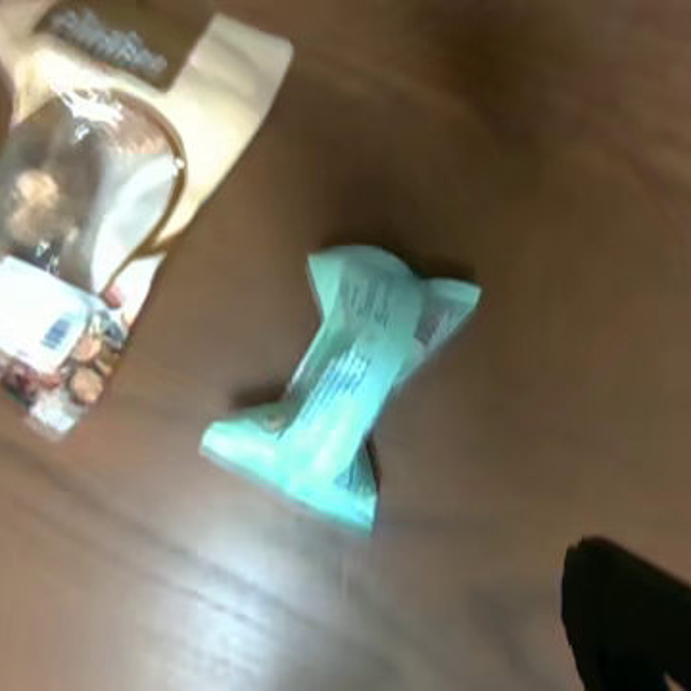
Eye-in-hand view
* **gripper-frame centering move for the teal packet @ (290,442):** right: 1.3 centimetres and down: 8.8 centimetres
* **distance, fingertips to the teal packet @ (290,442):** 18.3 centimetres
